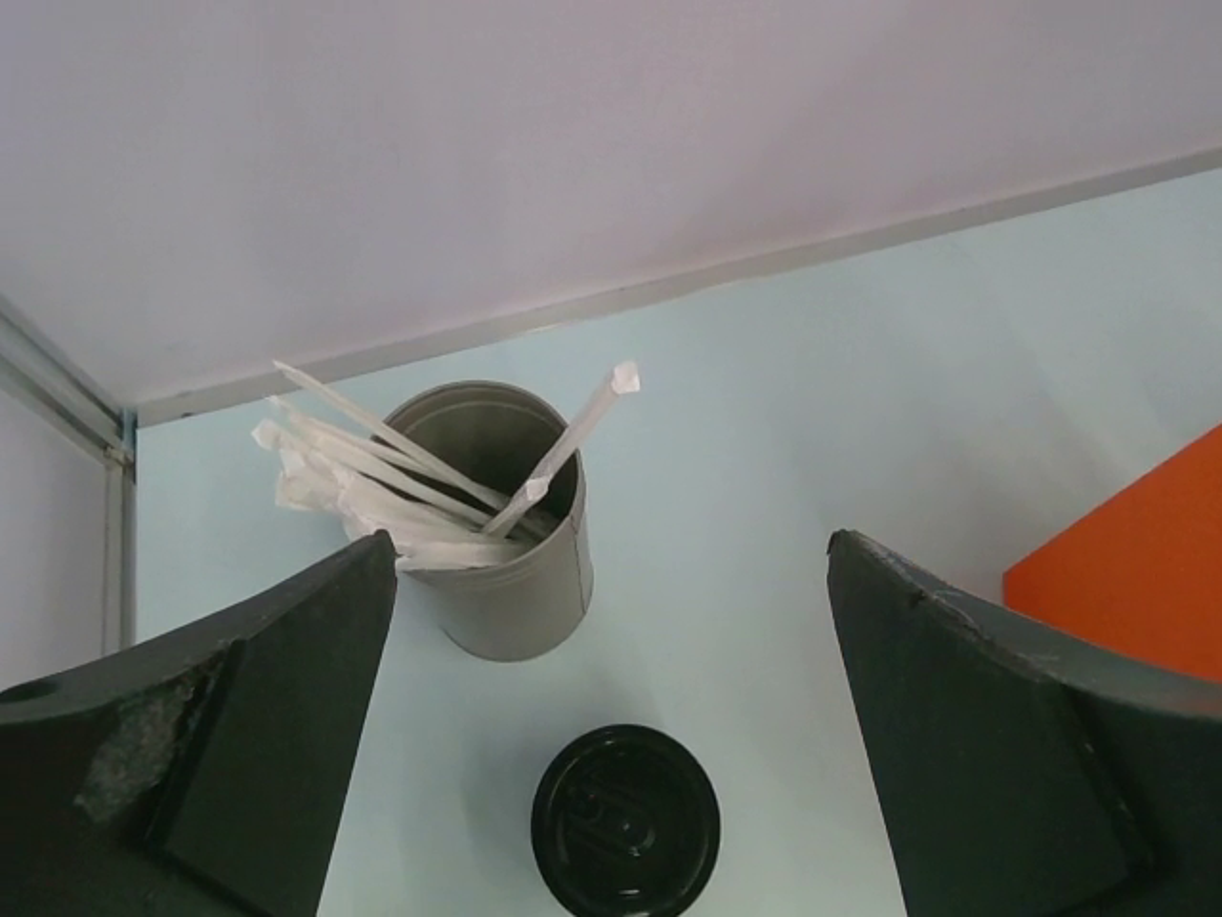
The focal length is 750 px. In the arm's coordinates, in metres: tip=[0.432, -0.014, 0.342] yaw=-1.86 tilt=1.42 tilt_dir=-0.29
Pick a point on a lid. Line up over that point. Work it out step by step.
Lid: pixel (625, 826)
Going straight down, the gripper lands at: (629, 762)
Error right in the picture ≈ -0.002 m
Error up in the picture ≈ -0.028 m
Picture right, in the arm's axes = (cos(yaw), sin(yaw)) = (cos(-1.86), sin(-1.86)) = (-0.285, -0.958)
Picture up, in the arm's axes = (-sin(yaw), cos(yaw)) = (0.958, -0.285)
Move = error right · picture right + error up · picture up = -0.002 · (-0.285, -0.958) + (-0.028) · (0.958, -0.285) = (-0.026, 0.010) m
New position = tip + move = (0.432, -0.014) + (-0.026, 0.010) = (0.406, -0.004) m
Length of the move = √((-0.026)² + 0.010²) = 0.028 m
Already lined up (within 0.02 m)? 0.028 ≥ 0.02, so no
